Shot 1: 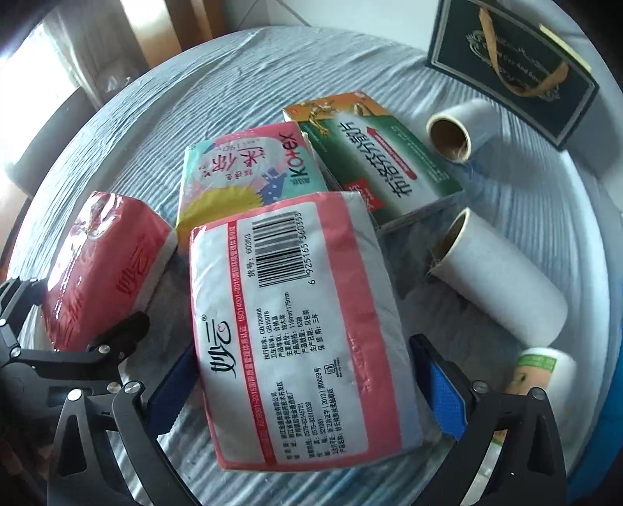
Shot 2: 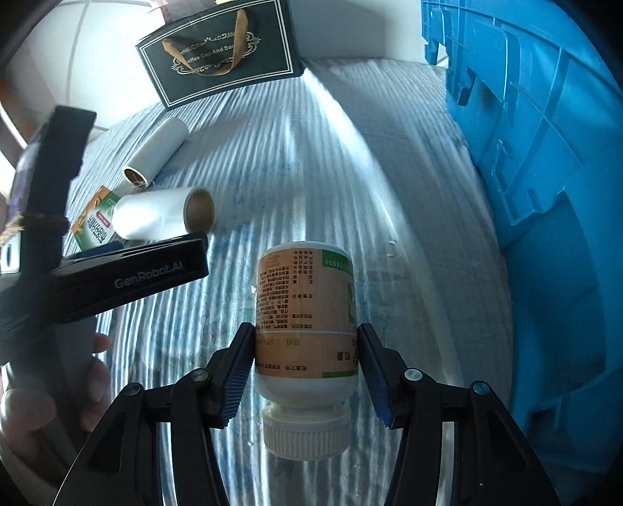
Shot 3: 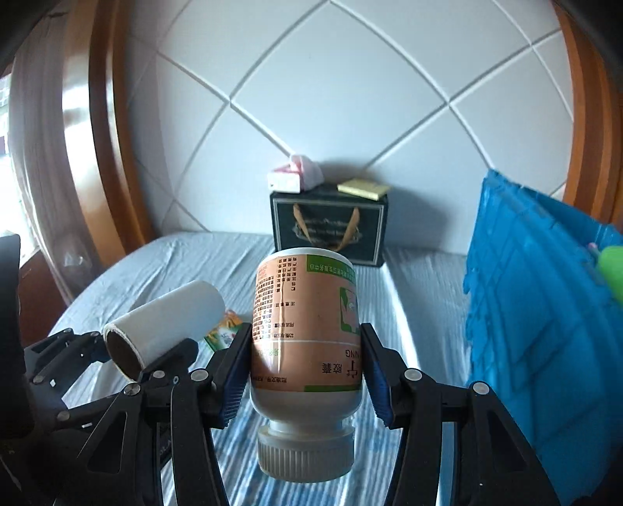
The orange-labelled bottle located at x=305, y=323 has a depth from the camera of 9.4 centimetres.
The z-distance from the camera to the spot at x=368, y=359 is 9.4 centimetres.
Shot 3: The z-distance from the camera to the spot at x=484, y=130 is 42.7 centimetres.
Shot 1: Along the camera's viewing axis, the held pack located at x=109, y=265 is 10.3 centimetres out.
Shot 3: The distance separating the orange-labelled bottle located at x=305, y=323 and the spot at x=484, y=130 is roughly 68.8 centimetres.
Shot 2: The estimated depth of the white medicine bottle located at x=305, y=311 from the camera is 9.6 centimetres.
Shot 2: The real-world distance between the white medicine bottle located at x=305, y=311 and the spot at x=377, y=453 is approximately 10.7 centimetres.
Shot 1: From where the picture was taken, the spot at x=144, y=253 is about 12.3 centimetres away.
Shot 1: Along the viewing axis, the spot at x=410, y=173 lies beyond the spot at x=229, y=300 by 5.3 centimetres.
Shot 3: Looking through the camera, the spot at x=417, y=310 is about 47.0 centimetres away.
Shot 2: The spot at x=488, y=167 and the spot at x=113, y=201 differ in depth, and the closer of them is the spot at x=488, y=167.
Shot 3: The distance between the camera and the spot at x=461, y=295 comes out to 49.6 centimetres.
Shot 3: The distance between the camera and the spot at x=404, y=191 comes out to 59.4 centimetres.
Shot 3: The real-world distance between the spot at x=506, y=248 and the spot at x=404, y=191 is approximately 40.9 centimetres.
